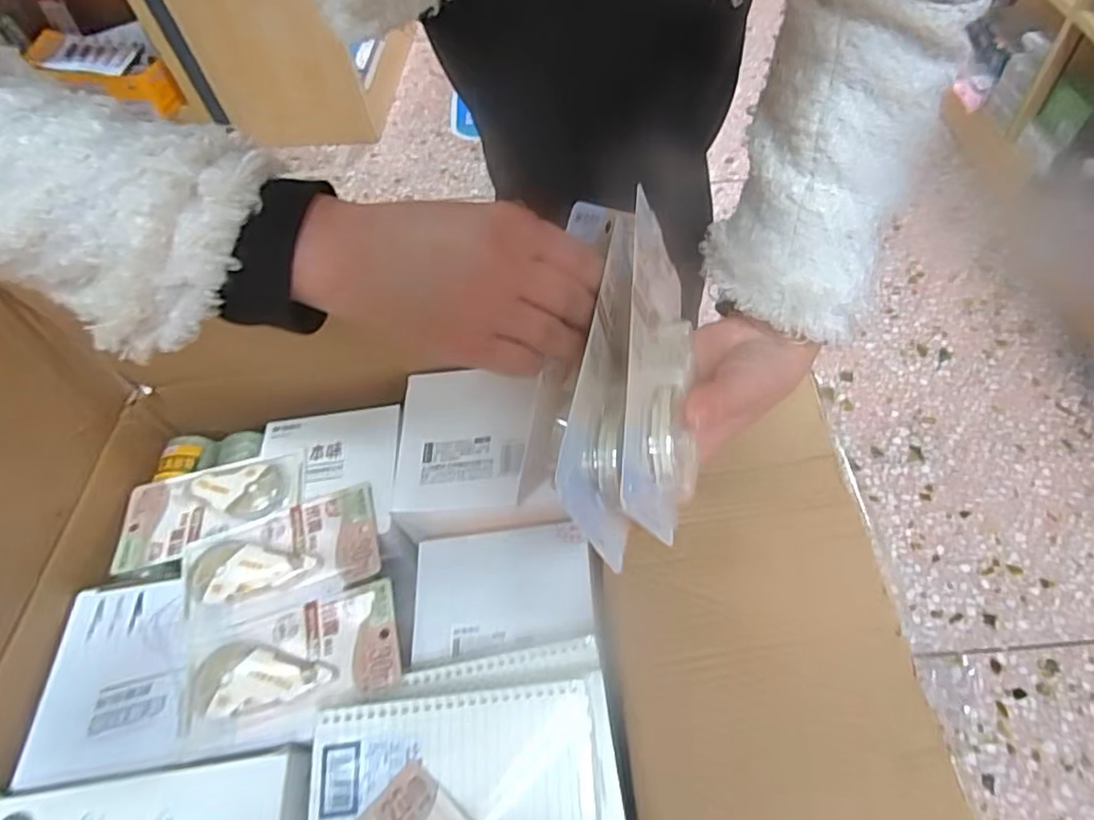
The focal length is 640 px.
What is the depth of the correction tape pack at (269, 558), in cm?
55.2
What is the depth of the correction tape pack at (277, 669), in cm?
50.3
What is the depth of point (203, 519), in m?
0.580
